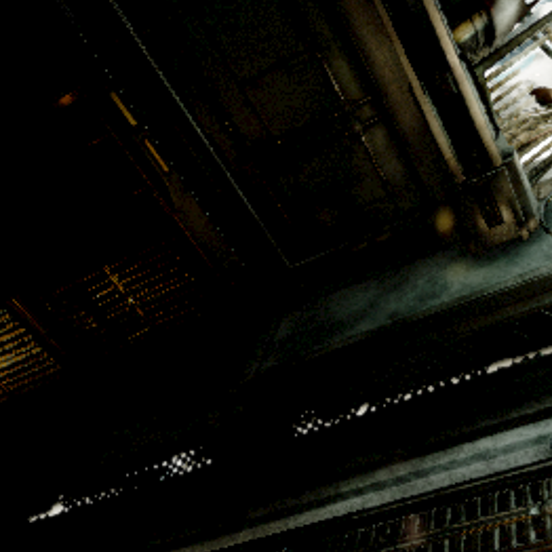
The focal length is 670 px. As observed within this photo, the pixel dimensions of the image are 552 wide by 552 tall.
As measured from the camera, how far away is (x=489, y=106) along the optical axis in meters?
4.16

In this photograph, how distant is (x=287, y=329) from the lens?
4.62 meters

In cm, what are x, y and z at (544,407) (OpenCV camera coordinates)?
(137, 67, 318)

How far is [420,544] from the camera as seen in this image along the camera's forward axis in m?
2.90

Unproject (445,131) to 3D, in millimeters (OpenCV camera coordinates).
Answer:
(1025, -845, 3987)

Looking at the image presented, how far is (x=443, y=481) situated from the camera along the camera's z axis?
318cm

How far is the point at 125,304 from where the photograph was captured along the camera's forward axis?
550cm

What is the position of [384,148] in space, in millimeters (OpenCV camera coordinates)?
(709, -782, 4284)

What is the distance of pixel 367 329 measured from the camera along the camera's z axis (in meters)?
3.98

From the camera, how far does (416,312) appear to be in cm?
382

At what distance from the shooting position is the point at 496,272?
3.68 meters

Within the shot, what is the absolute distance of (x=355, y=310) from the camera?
4291 millimetres
